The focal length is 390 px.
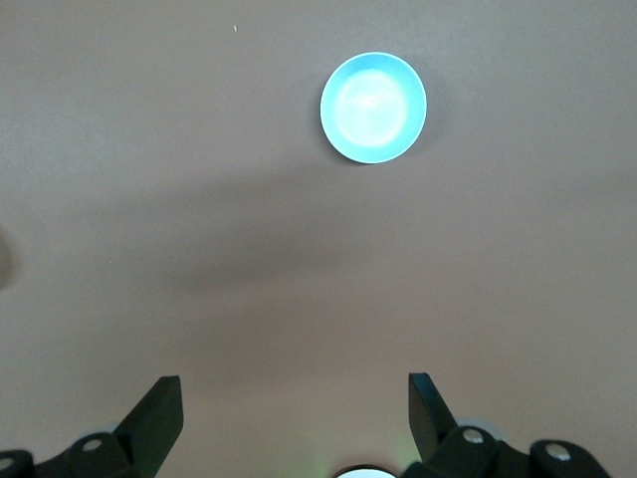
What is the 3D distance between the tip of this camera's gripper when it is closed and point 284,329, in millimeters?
410

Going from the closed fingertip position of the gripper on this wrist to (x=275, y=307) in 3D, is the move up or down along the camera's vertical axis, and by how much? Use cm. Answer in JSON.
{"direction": "down", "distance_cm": 3.6}

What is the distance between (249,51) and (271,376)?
456 millimetres

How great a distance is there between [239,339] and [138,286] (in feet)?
0.54

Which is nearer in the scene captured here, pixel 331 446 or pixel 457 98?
pixel 457 98

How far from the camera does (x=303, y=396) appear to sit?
0.60 metres

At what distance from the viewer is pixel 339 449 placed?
63.0 centimetres

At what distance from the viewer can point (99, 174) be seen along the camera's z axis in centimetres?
50.5

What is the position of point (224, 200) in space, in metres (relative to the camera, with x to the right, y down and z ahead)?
(-0.128, -0.053, 0.510)

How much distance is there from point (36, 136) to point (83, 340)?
30.0 centimetres

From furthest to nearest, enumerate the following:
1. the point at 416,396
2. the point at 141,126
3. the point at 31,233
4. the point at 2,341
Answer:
the point at 2,341
the point at 31,233
the point at 141,126
the point at 416,396

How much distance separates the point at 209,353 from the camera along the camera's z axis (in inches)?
22.93

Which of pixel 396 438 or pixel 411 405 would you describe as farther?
pixel 396 438

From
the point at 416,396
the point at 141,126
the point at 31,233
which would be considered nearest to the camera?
the point at 416,396

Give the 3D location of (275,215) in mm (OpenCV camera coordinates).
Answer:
(-61, -33, 514)

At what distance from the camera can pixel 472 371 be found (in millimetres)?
576

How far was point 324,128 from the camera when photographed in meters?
0.46

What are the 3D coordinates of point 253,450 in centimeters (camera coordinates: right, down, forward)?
(-11.3, 35.0, 63.7)

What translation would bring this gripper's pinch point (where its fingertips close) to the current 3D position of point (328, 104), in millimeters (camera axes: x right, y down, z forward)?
(20, -222, 294)

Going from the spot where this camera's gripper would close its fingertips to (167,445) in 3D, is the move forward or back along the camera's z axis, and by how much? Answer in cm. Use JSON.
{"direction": "back", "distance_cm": 2.8}

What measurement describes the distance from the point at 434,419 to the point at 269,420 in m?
0.57

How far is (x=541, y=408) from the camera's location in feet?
1.94

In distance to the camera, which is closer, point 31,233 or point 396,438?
point 31,233

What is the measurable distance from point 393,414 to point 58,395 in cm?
54.1

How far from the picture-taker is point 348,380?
58.9 cm

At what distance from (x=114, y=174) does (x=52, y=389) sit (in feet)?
1.25

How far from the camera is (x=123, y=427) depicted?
0.376 ft
